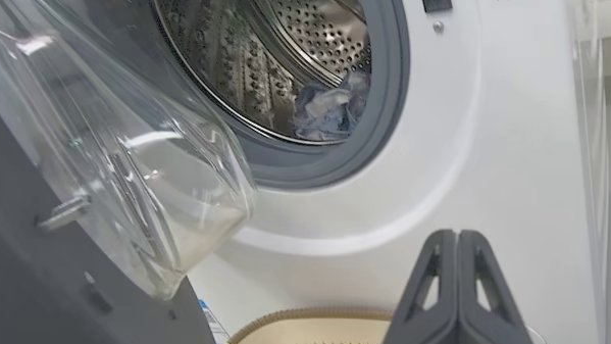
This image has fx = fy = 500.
Which is the closer of the two, the spot at pixel (x=252, y=47) or the spot at pixel (x=13, y=184)?
the spot at pixel (x=13, y=184)
Which is the closer of the two, the spot at pixel (x=390, y=253) or the spot at pixel (x=256, y=49)?
the spot at pixel (x=390, y=253)
Which is the closer of the two, the spot at pixel (x=469, y=48) or the spot at pixel (x=360, y=240)?
the spot at pixel (x=469, y=48)
